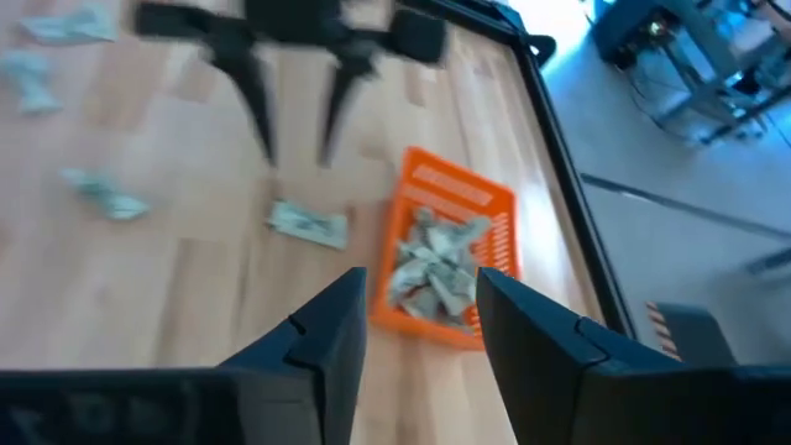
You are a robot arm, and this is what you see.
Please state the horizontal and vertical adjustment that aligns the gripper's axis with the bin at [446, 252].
3.4 cm to the right, then 8.9 cm down
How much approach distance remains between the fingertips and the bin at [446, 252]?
21.3 cm
